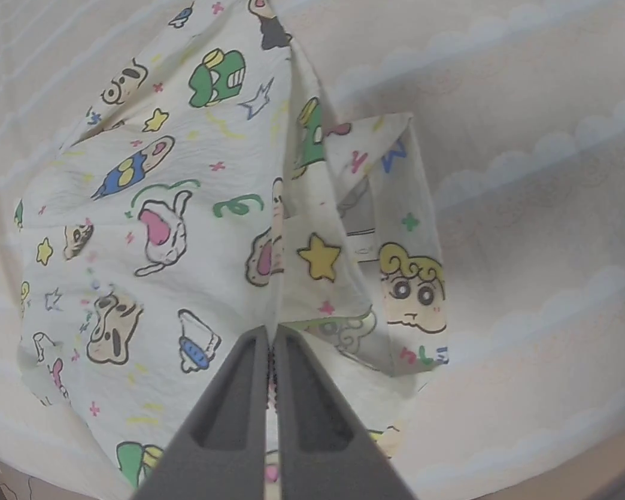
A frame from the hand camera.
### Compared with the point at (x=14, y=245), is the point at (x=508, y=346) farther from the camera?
No

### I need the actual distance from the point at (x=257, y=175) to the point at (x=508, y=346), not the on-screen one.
154 mm

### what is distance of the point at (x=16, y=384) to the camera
258 mm

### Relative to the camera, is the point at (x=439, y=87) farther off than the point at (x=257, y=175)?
Yes

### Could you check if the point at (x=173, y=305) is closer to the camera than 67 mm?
No

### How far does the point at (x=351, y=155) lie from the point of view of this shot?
140 mm

